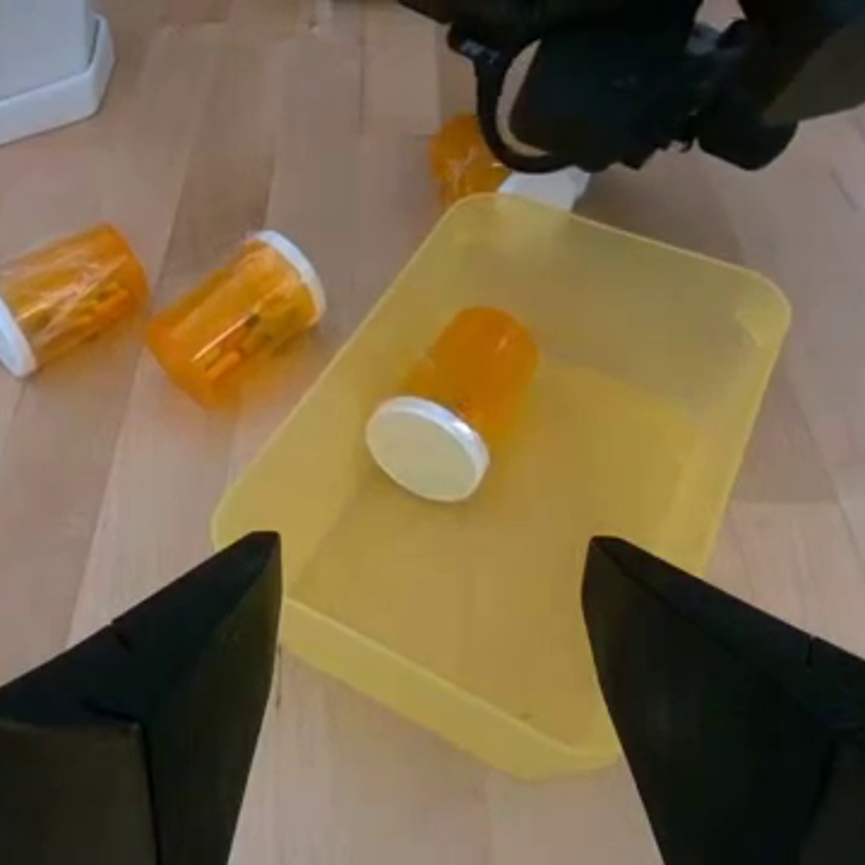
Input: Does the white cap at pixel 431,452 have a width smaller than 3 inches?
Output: yep
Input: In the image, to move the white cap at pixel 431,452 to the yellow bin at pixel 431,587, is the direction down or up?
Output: down
